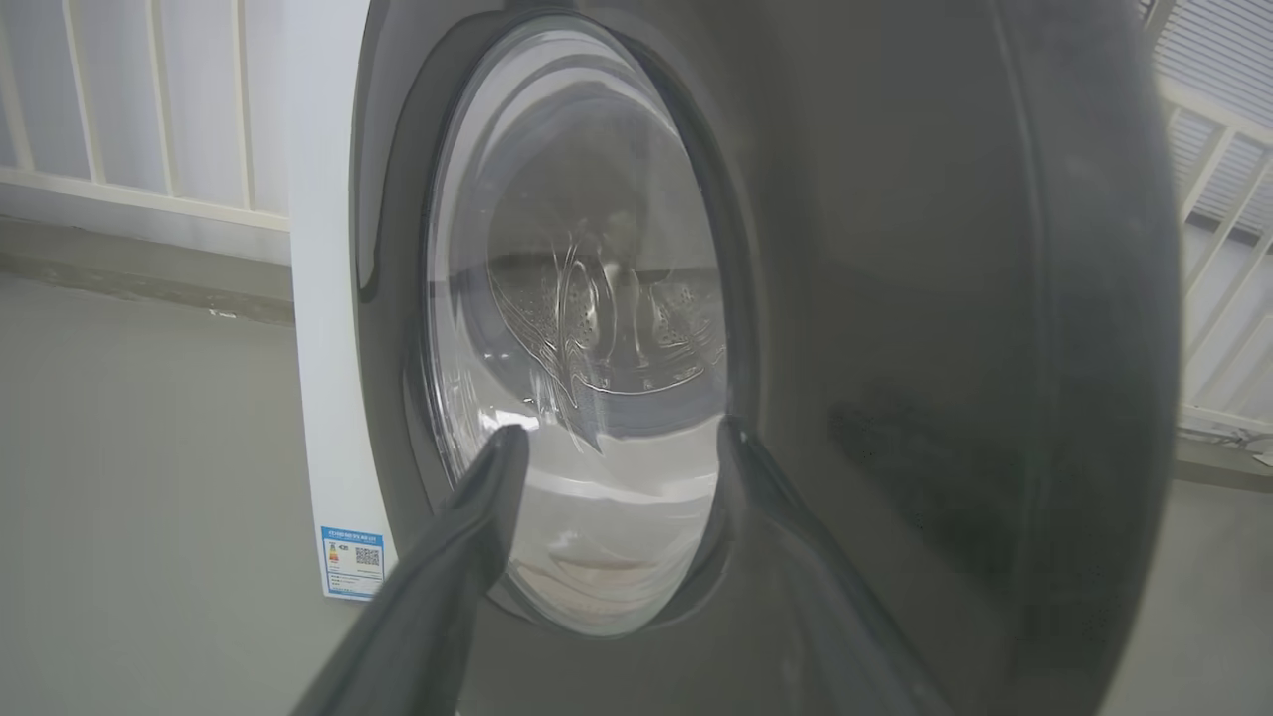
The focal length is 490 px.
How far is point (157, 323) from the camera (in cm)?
110.6
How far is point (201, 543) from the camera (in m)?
0.64
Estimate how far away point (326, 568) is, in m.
0.57
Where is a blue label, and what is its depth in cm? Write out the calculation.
Pixel: (352, 561)
Endpoints: (322, 565), (384, 559)
Size in the image = √((384 − 322)² + (565 − 559)²) = 62 px
Real size ≈ 7.5 cm
Depth = focal length × real size ÷ size in the image = 490 × 7.5 ÷ 62 = 59.3 cm
